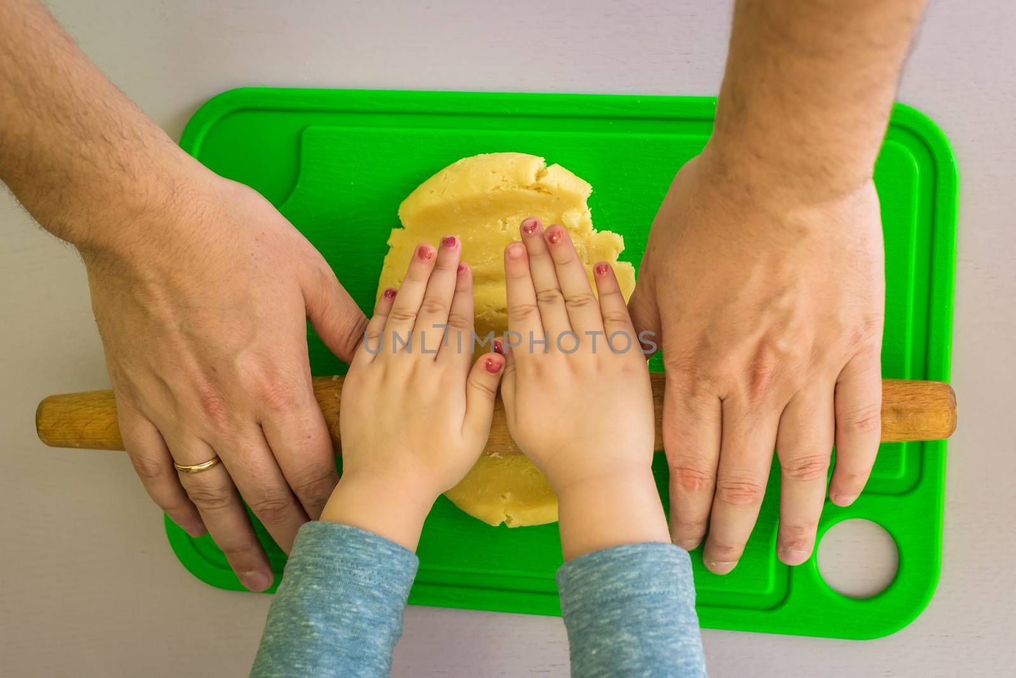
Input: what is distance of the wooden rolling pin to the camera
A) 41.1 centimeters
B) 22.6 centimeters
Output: A)
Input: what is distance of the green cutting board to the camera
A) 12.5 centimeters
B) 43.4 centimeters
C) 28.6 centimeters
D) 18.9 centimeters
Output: B)
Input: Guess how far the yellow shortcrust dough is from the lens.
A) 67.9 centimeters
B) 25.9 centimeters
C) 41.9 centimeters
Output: C)
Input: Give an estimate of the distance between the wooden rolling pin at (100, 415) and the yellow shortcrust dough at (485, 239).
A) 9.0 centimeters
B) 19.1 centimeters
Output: B)
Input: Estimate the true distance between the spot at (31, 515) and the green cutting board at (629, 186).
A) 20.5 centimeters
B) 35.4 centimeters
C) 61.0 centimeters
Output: B)
